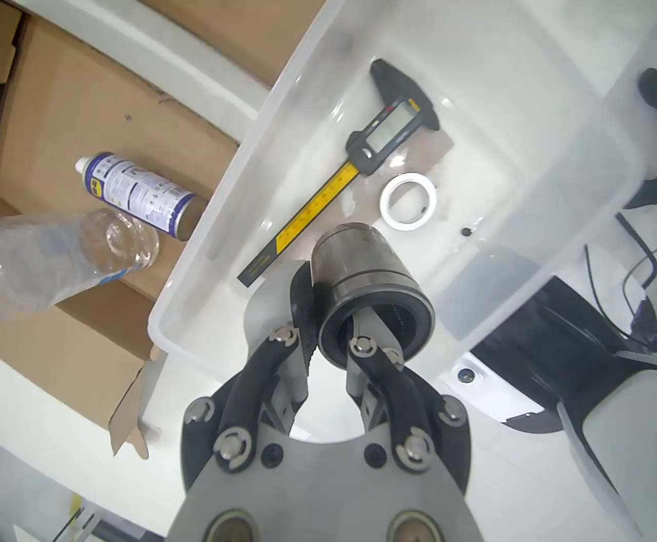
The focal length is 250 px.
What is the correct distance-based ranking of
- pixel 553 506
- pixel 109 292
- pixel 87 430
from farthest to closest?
pixel 553 506, pixel 87 430, pixel 109 292

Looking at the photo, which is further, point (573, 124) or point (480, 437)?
point (480, 437)

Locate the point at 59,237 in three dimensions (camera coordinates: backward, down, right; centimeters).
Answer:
(-15.8, -3.1, -18.3)

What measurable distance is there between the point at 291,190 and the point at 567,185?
22.6 centimetres

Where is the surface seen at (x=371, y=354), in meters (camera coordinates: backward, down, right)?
(-0.090, 0.026, 0.017)

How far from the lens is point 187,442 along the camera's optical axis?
0.216 feet

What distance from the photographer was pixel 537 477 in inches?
49.77

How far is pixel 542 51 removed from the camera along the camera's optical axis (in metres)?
0.178

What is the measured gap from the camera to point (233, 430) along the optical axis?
0.206ft

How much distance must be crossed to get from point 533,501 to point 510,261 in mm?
2135

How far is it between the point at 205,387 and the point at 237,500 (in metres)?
0.319

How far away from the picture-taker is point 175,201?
0.200 metres

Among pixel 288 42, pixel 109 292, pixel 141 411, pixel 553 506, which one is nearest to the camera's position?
pixel 288 42

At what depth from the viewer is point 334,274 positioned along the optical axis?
0.123 m

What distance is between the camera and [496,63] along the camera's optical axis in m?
0.185

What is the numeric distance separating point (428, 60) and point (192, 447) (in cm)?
28.5

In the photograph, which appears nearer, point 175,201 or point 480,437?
point 175,201

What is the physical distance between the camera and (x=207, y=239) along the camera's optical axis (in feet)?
0.517

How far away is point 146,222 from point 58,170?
0.140m

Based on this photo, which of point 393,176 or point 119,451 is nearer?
point 393,176

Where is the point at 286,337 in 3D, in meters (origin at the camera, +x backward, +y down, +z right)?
(-0.096, 0.021, -0.015)

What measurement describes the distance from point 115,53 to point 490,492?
2.163 metres

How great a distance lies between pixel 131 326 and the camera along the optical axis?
245 millimetres
